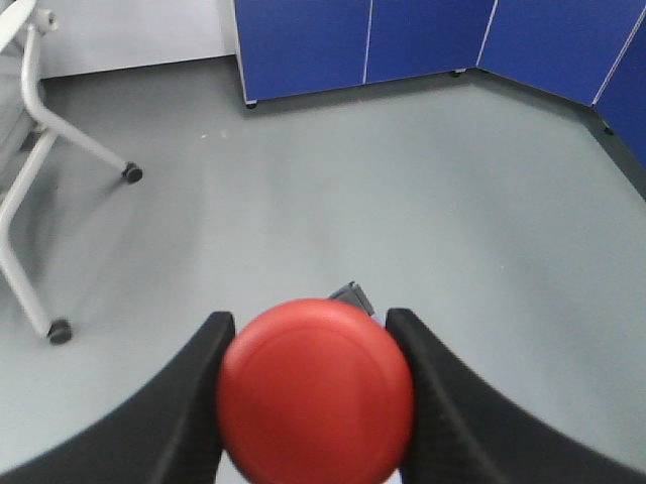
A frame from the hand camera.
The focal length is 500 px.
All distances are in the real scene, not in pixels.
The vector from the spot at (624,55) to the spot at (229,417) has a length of 1.64 m.
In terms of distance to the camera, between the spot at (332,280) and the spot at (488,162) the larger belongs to the spot at (488,162).
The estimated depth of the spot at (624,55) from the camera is 1.39 m.
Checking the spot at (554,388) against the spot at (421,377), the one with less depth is the spot at (421,377).
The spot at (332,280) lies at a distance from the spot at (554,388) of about 0.55 m.
